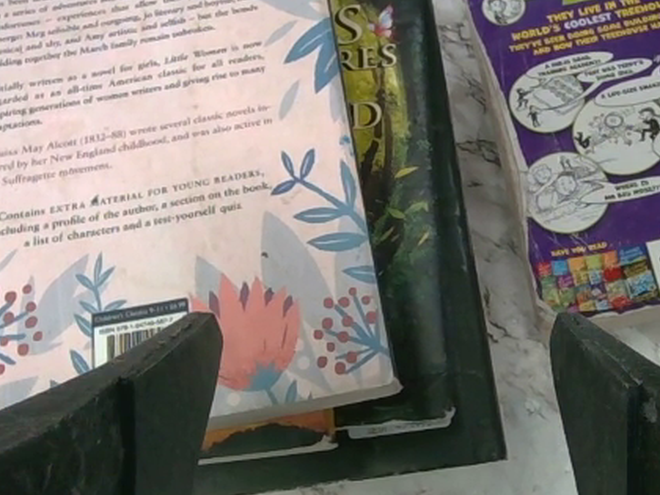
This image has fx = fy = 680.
From the viewpoint of this photo, the surface at <572, 19> is 0.350 m away.
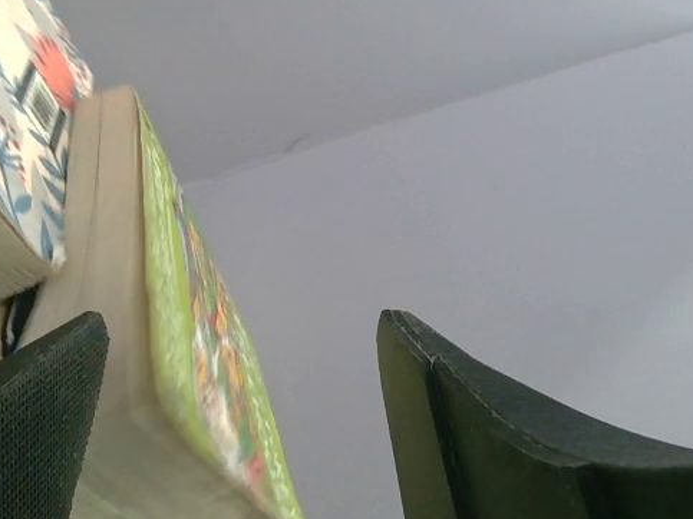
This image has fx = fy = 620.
From the viewpoint of this photo, the surface at <109, 212> is 0.179 m away.
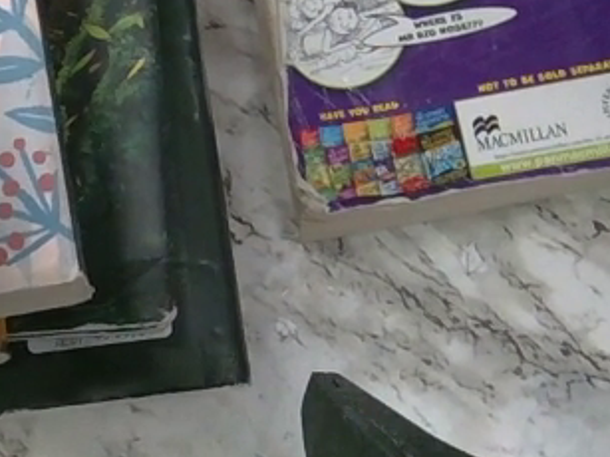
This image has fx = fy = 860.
From the viewpoint of this photo, the surface at <94, 368> is 0.194 m away.
